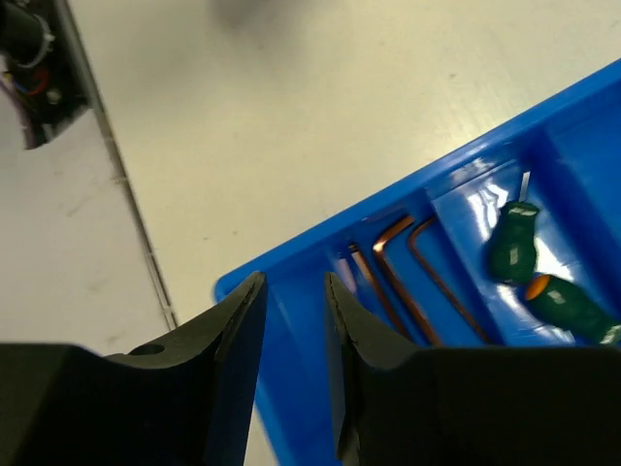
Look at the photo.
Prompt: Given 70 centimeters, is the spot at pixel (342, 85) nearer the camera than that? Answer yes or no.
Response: yes

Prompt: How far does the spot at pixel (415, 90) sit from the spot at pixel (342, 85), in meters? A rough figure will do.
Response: Straight line: 0.07 meters.

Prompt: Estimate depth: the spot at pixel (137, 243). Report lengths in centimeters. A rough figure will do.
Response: It's 42 centimeters away.

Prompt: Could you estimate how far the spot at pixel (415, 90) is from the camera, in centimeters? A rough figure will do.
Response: Close to 33 centimeters.

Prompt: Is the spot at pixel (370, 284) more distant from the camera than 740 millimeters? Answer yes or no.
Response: no

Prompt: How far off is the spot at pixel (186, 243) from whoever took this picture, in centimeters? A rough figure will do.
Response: That's 40 centimeters.

